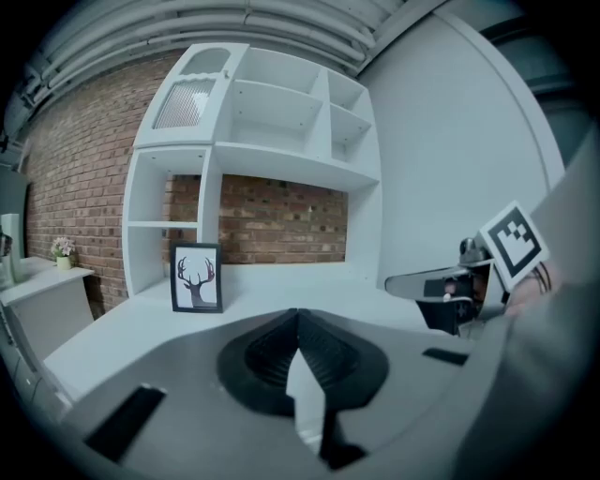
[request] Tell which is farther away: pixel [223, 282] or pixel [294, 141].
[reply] pixel [294, 141]
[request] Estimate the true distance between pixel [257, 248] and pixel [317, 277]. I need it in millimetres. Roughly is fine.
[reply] roughly 357mm
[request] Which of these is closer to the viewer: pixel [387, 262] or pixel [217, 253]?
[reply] pixel [217, 253]
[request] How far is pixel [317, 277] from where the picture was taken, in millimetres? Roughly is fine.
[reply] roughly 754mm
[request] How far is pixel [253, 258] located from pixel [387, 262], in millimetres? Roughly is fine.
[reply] roughly 733mm
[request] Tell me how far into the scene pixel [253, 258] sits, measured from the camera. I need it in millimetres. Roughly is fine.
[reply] roughly 730mm
